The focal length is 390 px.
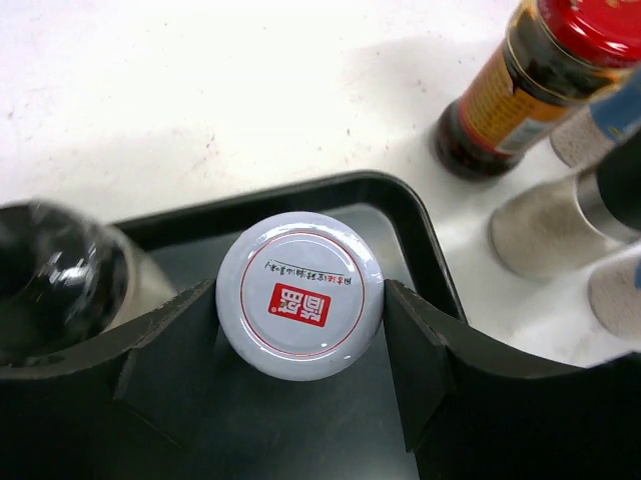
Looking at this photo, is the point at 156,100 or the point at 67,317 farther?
the point at 156,100

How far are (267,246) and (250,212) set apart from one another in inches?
4.45

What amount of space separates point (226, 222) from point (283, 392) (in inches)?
4.41

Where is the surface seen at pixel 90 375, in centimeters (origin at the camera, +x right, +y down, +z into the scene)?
(-3.8, 2.2, 6.6)

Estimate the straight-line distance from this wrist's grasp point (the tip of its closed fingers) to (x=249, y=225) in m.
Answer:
0.120

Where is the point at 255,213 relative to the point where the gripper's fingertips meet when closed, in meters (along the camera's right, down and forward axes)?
(-0.032, -0.037, 0.103)

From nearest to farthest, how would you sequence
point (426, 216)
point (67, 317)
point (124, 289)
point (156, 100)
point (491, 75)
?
point (67, 317) → point (124, 289) → point (491, 75) → point (426, 216) → point (156, 100)

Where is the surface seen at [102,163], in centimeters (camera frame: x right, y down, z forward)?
(-14.3, -5.6, 26.3)

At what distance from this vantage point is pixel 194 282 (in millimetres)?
248

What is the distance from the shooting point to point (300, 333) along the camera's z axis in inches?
5.38

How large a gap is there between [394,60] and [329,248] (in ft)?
0.780

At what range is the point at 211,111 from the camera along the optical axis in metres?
0.283

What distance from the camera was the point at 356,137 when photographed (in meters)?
0.292

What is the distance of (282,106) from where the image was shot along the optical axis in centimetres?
29.2

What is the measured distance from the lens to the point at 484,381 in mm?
59

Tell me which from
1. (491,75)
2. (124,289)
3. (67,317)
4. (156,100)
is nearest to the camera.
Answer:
(67,317)

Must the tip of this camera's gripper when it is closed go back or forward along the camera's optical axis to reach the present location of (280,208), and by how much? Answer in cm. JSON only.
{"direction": "forward", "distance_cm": 10.6}

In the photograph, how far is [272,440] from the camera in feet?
0.751

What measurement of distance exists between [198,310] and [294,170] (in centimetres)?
17.3

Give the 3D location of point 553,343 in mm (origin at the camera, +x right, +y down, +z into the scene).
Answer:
(165, 67, 266)

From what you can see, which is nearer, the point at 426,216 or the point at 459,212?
the point at 426,216

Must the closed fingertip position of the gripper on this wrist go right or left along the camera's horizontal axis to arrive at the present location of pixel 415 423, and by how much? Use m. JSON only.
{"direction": "right", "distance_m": 0.032}

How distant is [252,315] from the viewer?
13.7cm

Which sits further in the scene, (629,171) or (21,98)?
(21,98)

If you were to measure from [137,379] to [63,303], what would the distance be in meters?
0.071

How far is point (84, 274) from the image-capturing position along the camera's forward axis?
0.450 feet

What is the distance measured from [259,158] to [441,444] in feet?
0.761
